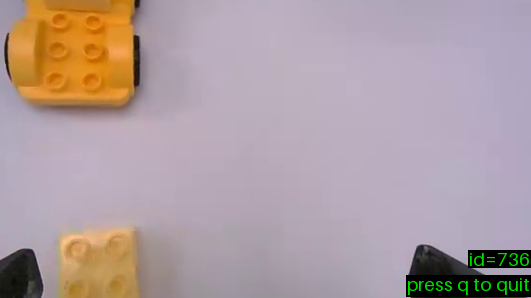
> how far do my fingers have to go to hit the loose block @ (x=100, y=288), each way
Looks like 2.1 in left, 2.2 in down and 1.7 in forward.
